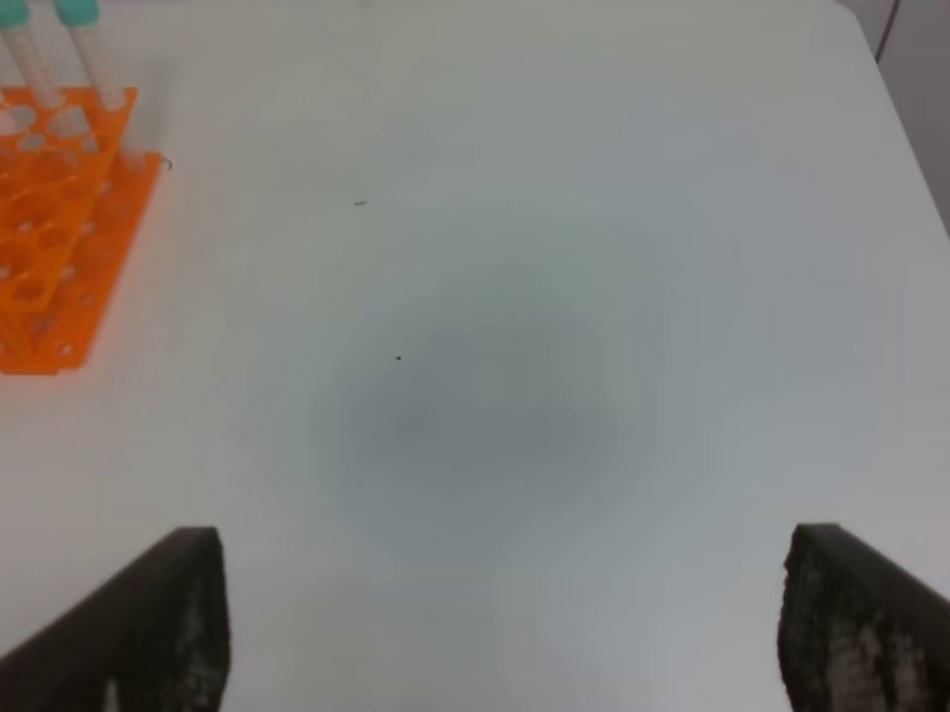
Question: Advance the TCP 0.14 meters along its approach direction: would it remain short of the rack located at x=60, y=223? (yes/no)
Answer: Yes

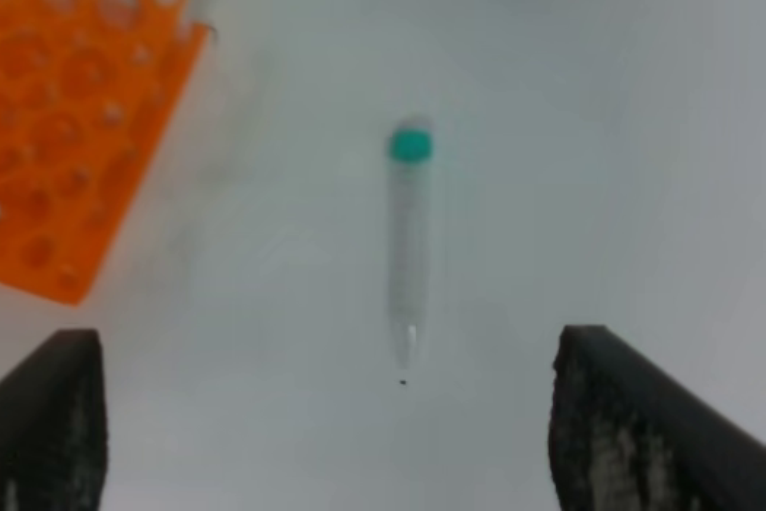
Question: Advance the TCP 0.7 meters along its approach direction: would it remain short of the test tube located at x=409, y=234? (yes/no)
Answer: No

